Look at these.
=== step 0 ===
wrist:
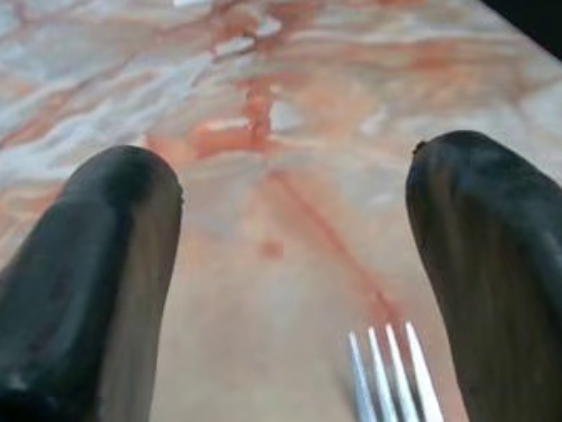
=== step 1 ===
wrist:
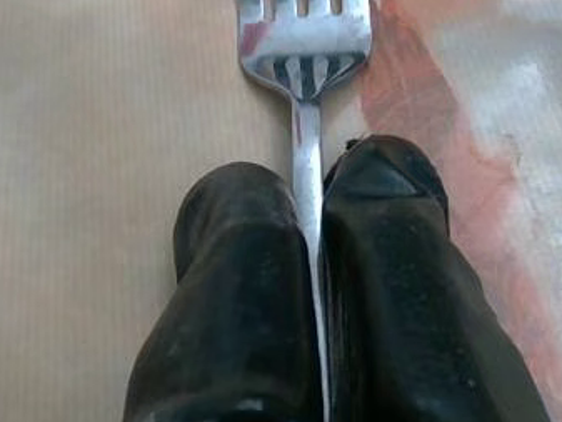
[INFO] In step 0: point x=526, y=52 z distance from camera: 38.2 cm
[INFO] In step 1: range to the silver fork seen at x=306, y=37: 12.1 cm
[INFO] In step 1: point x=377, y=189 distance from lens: 9.3 cm
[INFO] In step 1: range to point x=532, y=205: 10.6 cm
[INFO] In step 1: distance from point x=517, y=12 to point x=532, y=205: 3.9 cm
